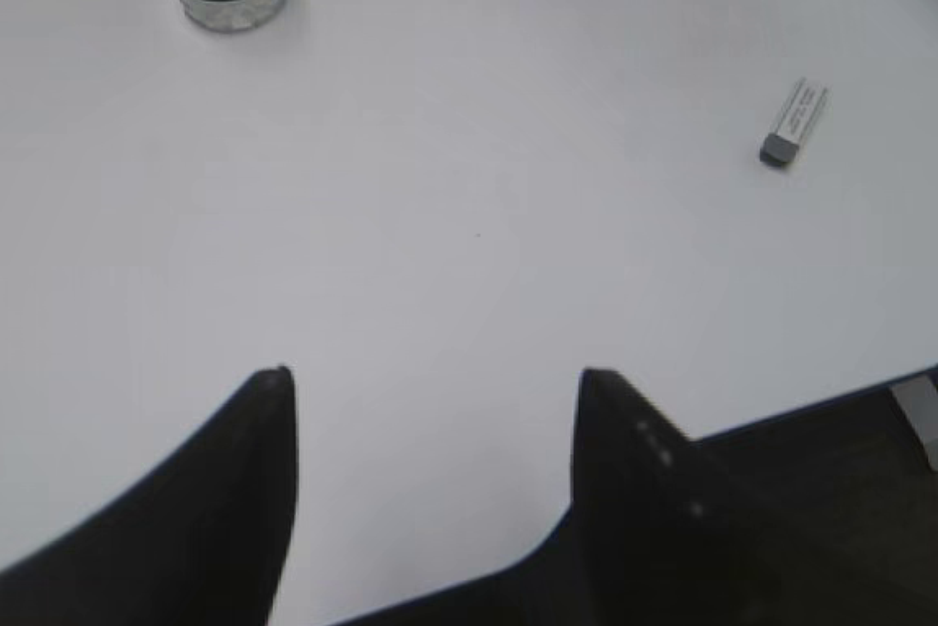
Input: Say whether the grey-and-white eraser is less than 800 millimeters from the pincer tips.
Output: Yes.
